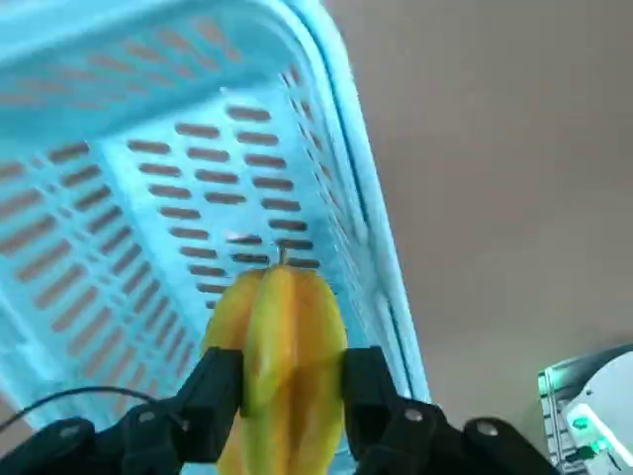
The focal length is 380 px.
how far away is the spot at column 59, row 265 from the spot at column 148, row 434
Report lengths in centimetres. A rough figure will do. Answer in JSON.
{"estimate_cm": 22}
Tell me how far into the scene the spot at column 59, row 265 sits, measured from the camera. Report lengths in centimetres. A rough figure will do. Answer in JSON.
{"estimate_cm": 26}
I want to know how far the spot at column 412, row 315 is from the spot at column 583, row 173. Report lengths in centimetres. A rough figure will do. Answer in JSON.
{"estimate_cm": 23}
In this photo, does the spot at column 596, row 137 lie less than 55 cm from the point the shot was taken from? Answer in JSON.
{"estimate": true}
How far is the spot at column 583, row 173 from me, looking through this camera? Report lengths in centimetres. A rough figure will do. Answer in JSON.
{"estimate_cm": 38}
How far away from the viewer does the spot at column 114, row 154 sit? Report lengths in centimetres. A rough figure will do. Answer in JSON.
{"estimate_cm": 34}
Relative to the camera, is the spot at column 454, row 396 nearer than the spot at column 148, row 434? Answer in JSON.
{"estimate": false}
